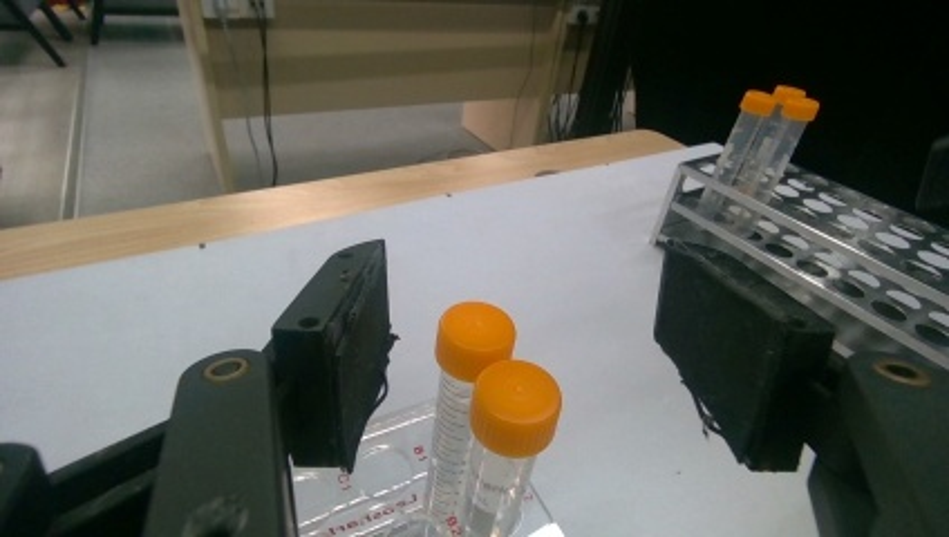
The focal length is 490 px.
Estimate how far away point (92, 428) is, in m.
0.220
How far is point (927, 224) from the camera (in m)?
0.324
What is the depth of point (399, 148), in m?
2.162
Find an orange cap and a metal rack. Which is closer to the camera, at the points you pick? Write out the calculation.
Orange cap: pixel (515, 397), depth ≈ 11.0 cm
Metal rack: pixel (849, 251), depth ≈ 28.8 cm
Compare the depths: 11.0 < 28.8
Answer: orange cap
